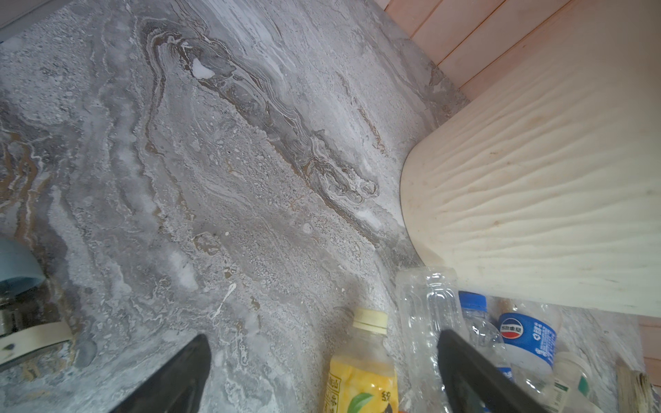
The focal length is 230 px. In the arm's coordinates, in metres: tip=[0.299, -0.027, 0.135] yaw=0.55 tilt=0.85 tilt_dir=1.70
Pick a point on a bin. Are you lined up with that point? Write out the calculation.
Bin: pixel (536, 179)
Going straight down, the gripper lands at: (260, 316)
Gap right in the image ≈ 0.164 m
Gap up in the image ≈ 0.092 m
Image right, in the arm's axes = (cos(yaw), sin(yaw)) = (cos(0.55), sin(0.55)) = (0.853, 0.523)
Image up, in the arm's axes = (-sin(yaw), cos(yaw)) = (-0.523, 0.853)
Move = gap right * image right + gap up * image up = 0.164 * (0.853, 0.523) + 0.092 * (-0.523, 0.853) = (0.092, 0.164) m
New position = tip + move = (0.299, -0.027) + (0.092, 0.164) = (0.391, 0.137) m
Distance to move = sqrt(0.092^2 + 0.164^2) = 0.188 m
Lined up (within 0.02 m)? 0.188 >= 0.02, so no
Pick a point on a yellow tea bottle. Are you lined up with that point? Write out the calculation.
Yellow tea bottle: pixel (360, 375)
Going straight down, the gripper lands at: (260, 316)
Gap right in the image ≈ 0.070 m
Gap up in the image ≈ -0.039 m
Image right, in the arm's axes = (cos(yaw), sin(yaw)) = (cos(0.55), sin(0.55)) = (0.853, 0.523)
Image up, in the arm's axes = (-sin(yaw), cos(yaw)) = (-0.523, 0.853)
Move = gap right * image right + gap up * image up = 0.070 * (0.853, 0.523) + (-0.039) * (-0.523, 0.853) = (0.080, 0.003) m
New position = tip + move = (0.299, -0.027) + (0.080, 0.003) = (0.379, -0.024) m
Distance to move = sqrt(0.080^2 + 0.003^2) = 0.080 m
Lined up (within 0.02 m)? 0.080 >= 0.02, so no
